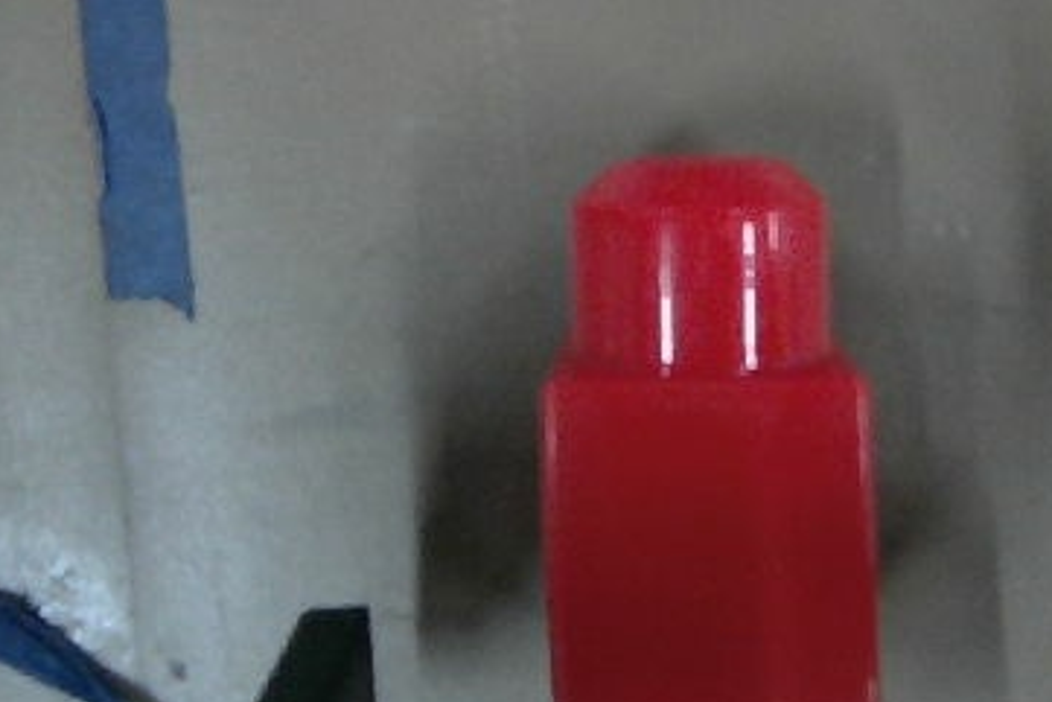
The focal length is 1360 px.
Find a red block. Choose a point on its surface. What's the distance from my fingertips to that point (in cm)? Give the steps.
Where the fingertips would meet: at (729, 648), depth ~ 16.0 cm
Red block: at (712, 496), depth ~ 12.7 cm
Forward = object depth - fingertip depth = 12.7 - 16.0 = -3.3 cm
Right of the fingertips ~ -0.4 cm
Down from the fingertips ~ -2.6 cm
Distance = sqrt(forward**2 + right**2 + down**2) = sqrt((-3.3)**2 + (-0.4)**2 + (-2.6)**2) = 4.2 cm
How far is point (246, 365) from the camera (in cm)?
16.0
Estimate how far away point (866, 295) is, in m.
0.16
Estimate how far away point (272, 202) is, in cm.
15.8
